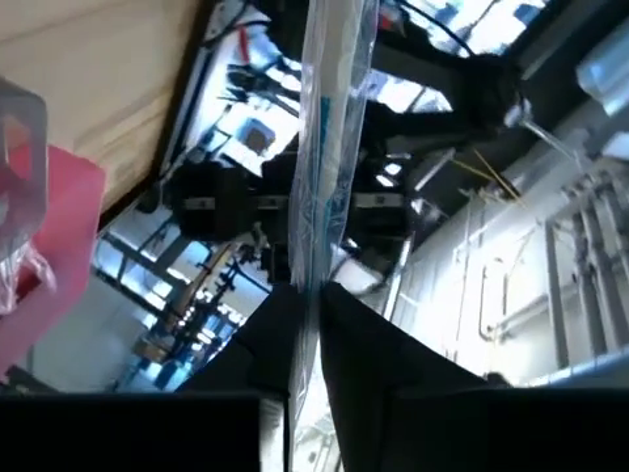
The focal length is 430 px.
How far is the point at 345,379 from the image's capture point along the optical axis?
3.12 inches

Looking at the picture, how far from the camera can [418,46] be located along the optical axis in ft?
1.748

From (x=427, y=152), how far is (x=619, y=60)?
277.9 cm

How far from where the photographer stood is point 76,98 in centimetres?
39.0

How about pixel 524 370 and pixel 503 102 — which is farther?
pixel 524 370

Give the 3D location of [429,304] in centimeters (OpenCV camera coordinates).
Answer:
(103.0, 62.5, 398.9)

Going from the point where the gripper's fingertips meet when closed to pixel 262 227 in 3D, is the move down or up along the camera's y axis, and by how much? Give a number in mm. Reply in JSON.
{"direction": "up", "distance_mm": 24}

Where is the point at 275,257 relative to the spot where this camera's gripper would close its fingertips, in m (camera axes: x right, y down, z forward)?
(-0.033, 0.000, 0.244)

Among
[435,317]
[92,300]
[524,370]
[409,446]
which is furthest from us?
[435,317]

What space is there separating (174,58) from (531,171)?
364.7cm

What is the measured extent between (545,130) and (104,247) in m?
3.533

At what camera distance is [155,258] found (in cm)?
328.6

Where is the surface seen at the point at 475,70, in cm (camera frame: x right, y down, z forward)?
(19.8, -20.6, 54.5)

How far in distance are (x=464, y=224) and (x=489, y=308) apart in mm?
916

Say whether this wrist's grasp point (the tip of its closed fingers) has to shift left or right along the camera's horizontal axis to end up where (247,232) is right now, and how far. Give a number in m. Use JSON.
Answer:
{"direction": "left", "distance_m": 0.053}

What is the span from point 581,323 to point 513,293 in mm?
782

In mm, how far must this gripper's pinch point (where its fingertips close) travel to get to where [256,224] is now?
237

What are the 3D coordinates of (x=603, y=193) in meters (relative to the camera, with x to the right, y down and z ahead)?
(1.792, -0.266, 2.806)

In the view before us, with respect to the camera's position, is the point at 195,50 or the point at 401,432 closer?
the point at 401,432

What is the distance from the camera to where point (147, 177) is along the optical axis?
71.2 centimetres

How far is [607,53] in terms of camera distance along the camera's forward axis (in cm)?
262.1

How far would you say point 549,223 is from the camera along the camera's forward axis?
3.201m

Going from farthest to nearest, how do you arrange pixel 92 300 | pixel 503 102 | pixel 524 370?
pixel 92 300, pixel 524 370, pixel 503 102

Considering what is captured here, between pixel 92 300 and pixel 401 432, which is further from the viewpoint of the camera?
pixel 92 300

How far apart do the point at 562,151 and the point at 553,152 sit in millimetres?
244

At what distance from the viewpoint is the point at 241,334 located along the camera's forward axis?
0.076 meters

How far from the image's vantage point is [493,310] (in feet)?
11.440
